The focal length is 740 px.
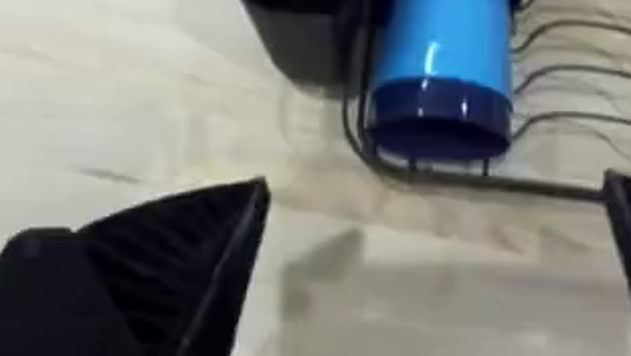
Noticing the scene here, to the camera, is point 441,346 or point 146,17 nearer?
point 441,346

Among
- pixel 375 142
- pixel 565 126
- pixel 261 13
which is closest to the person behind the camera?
pixel 261 13

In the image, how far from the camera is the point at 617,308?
0.41m

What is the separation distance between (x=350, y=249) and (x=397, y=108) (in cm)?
10.4

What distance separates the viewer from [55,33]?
448 mm

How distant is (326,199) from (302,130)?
0.04 meters

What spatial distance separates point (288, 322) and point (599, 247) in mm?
183

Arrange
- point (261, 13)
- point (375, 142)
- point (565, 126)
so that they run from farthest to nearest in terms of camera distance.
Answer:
point (565, 126), point (375, 142), point (261, 13)

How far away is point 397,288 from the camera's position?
41.6 cm

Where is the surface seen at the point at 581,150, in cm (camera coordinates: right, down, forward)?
(16.0, -1.6, 43.0)

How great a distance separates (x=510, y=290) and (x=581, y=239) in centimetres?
5.2

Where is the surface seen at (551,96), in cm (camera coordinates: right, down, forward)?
(14.4, -5.0, 43.8)

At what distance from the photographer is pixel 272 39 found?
35.1cm

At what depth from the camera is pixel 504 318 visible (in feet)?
1.35

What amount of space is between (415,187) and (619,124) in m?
0.13

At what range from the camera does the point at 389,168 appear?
1.395 ft

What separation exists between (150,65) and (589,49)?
266 mm

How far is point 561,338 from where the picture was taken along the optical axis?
409 mm

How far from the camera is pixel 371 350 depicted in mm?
410

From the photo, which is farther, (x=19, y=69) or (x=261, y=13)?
(x=19, y=69)

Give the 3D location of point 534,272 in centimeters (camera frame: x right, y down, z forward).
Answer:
(12.6, 5.4, 41.6)

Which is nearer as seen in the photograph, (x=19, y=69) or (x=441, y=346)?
(x=441, y=346)

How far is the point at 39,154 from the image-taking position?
435mm
